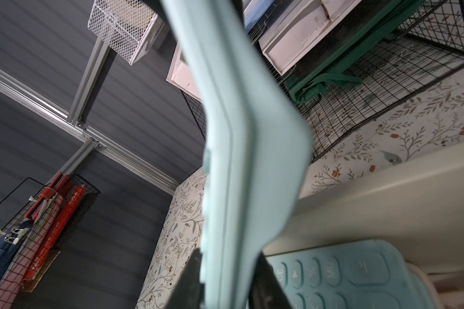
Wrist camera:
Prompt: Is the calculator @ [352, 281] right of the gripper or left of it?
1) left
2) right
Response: 2

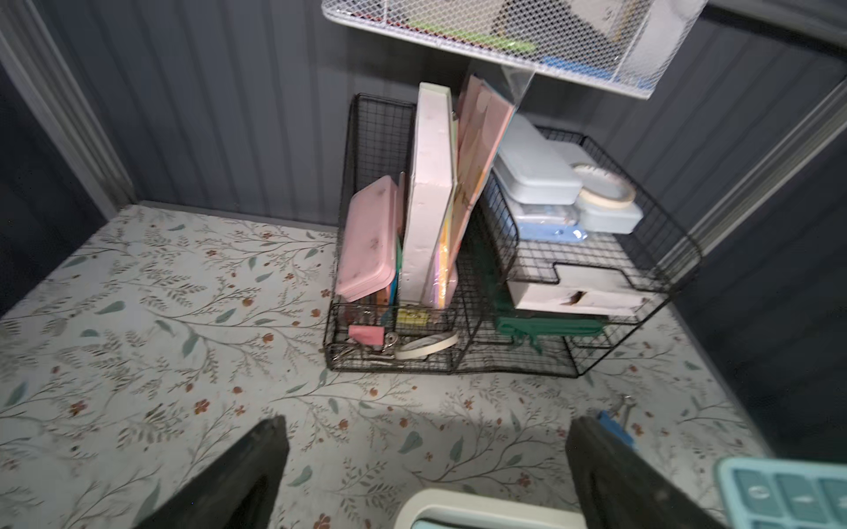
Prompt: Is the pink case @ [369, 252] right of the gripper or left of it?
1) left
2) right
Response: 1

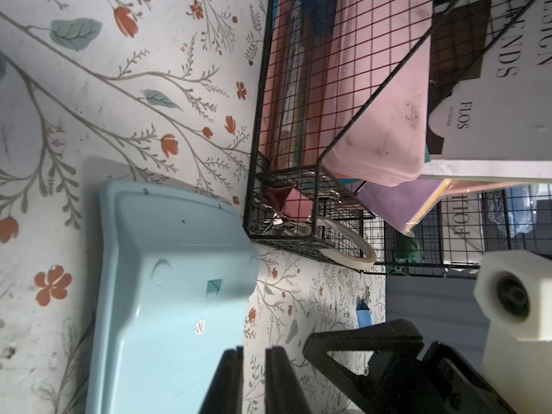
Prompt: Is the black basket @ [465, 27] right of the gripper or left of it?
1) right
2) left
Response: 1

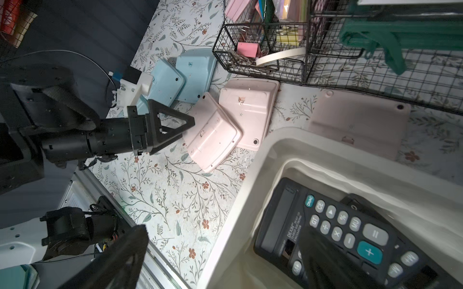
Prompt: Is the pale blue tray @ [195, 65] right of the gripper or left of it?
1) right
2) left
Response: 2

